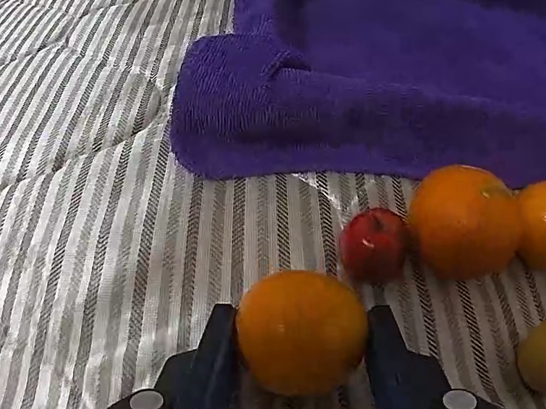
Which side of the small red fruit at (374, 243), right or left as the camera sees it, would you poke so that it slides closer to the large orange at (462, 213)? Left
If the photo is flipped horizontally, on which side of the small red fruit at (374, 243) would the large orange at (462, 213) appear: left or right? Left
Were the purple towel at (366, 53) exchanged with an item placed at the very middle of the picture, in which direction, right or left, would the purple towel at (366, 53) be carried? Left
